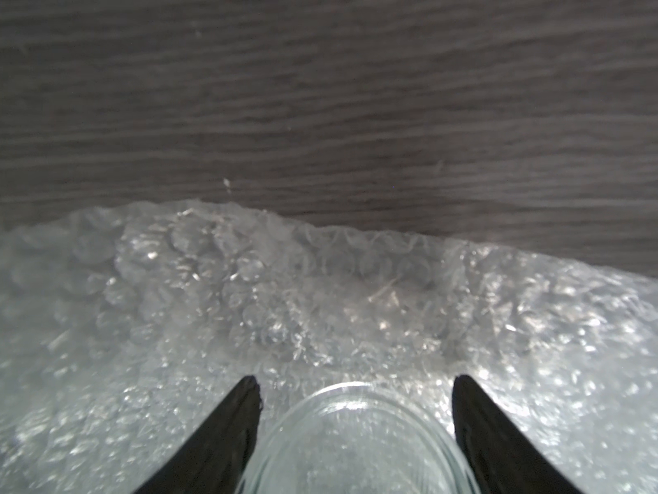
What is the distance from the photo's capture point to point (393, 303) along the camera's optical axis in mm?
85

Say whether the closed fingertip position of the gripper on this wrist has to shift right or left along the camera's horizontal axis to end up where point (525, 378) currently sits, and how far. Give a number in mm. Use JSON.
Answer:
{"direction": "right", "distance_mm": 58}

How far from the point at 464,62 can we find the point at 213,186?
6.7cm

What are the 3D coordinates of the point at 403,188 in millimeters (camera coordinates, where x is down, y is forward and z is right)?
(-14, 69, 19)

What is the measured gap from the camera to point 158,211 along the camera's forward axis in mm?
83

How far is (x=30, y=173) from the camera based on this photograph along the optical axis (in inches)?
3.25

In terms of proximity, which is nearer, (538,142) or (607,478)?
(538,142)

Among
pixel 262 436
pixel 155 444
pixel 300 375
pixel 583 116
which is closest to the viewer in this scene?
pixel 583 116

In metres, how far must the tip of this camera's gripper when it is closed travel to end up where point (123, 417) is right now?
0.095

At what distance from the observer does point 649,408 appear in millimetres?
85

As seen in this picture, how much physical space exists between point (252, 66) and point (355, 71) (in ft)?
0.077

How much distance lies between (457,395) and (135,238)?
0.102 meters

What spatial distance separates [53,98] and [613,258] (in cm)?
14.8

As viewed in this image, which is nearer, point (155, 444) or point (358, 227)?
point (358, 227)

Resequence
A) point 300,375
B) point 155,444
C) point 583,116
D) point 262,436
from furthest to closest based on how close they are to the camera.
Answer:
point 155,444
point 300,375
point 262,436
point 583,116

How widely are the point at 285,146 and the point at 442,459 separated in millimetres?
96

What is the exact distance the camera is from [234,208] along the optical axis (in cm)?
7.9

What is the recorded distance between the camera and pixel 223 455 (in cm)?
6.3

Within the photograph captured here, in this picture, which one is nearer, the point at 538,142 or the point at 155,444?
the point at 538,142

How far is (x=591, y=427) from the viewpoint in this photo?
0.300ft

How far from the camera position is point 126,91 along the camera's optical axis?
6.9 cm

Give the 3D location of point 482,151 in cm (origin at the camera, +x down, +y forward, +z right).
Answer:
(-2.1, 6.2, 3.7)

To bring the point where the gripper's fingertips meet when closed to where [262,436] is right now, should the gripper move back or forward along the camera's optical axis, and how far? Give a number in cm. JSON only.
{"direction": "back", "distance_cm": 2.0}

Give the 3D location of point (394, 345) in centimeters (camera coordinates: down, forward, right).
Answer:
(3.0, 9.0, 2.2)

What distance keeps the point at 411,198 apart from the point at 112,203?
8.4 centimetres

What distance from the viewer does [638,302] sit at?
0.073m

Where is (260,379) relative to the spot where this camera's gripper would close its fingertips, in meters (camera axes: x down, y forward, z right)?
(-0.003, 0.005, -0.032)
